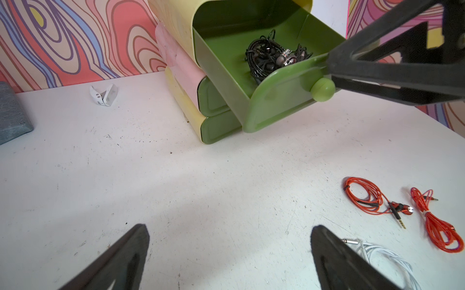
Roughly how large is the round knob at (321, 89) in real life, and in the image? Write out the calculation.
Real span: about 2.2 cm
Opposite edges: (315, 82), (330, 98)
Span in pixels = sqrt((330 - 315)^2 + (98 - 82)^2) = 22 px
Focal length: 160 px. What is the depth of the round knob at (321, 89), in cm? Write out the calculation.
Depth = focal length * real span / span in pixels = 160 * 2.2 / 22 = 16.0 cm
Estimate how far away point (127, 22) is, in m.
0.415
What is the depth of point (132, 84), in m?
0.438
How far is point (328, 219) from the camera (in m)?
0.268
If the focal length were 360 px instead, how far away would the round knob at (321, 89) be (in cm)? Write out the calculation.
Depth = focal length * real span / span in pixels = 360 * 2.2 / 22 = 36.0 cm
